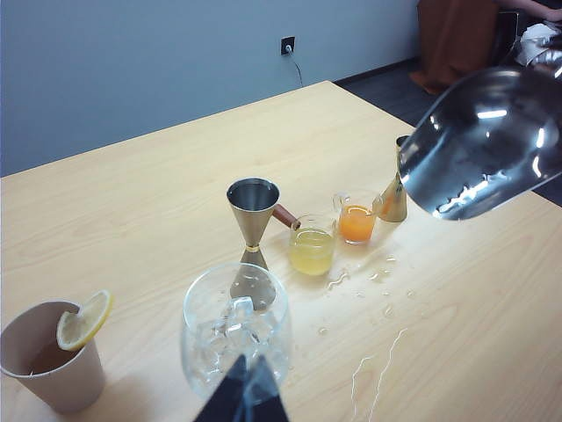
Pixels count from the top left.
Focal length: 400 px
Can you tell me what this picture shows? A light wooden table holds drink-making items, including a clear glass, metal jiggers, two small glass pitchers of colored liquid and a cup with a lemon slice, while a shiny metal container is tilted at the right.
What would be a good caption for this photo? Mixing drinks on a wooden table.
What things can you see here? Table, jiggers, glass, small pitchers, cup, lemon slice, shiny metal container
What's the front-to-back distance from the spot at (377,345) to the spot at (442,44), relative to the camera? Reply in plain English. Depth difference is 2.27 meters.
what's the real distance the spot at (276,50) to the point at (483,145)
Reply in plain English. About 2.12 meters, straight-line.
Tell me the distance from the camera to the spot at (377,111). Reply in plain English. Looks like 0.88 meters.
Farther one, the spot at (286,69) or the point at (483,145)? Reply in plain English. My answer is the spot at (286,69).
